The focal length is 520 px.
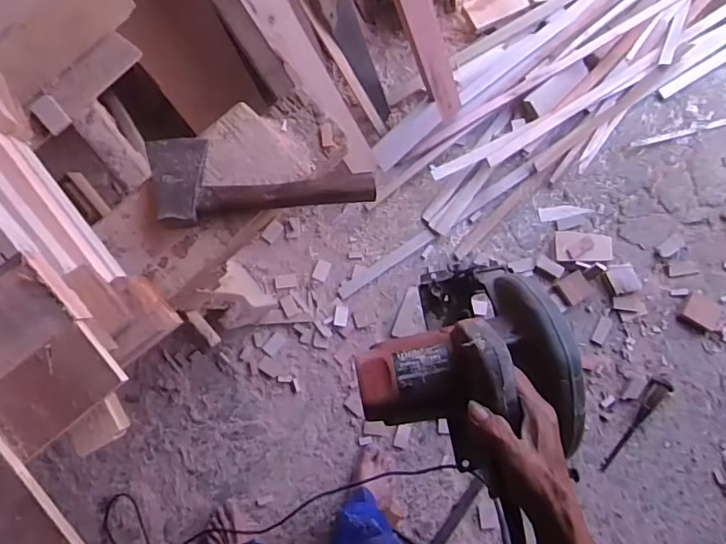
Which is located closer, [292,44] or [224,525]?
[292,44]

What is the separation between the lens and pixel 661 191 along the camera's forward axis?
1.411 metres

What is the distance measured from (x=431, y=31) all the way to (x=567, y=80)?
0.465 meters

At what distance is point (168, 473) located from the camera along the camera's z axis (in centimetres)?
128.5

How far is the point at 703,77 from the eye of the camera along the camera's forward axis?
1431 mm

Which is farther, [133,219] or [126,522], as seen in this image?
[126,522]

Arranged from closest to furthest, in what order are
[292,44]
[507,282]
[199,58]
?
1. [507,282]
2. [292,44]
3. [199,58]

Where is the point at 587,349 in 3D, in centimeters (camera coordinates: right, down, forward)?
(59.0, 20.4, 137.1)

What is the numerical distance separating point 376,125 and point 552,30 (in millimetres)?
536

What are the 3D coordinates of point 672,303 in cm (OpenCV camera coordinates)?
(81.6, 8.4, 137.3)

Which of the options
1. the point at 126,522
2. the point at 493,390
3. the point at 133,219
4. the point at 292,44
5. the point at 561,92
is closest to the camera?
the point at 493,390

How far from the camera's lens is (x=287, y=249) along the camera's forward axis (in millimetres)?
1350

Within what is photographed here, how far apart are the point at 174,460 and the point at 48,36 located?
976mm

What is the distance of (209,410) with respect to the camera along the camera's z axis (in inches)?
51.34

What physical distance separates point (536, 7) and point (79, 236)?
51.27 inches

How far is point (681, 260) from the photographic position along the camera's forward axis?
4.585 ft

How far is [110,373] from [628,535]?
136.4cm

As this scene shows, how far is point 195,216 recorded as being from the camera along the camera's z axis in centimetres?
64.2

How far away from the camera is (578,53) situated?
138.1 centimetres

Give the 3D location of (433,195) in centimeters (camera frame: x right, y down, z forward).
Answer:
(18.6, -20.2, 137.0)

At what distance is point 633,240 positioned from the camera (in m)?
1.400

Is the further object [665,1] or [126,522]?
[665,1]

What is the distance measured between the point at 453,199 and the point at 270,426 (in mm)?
747
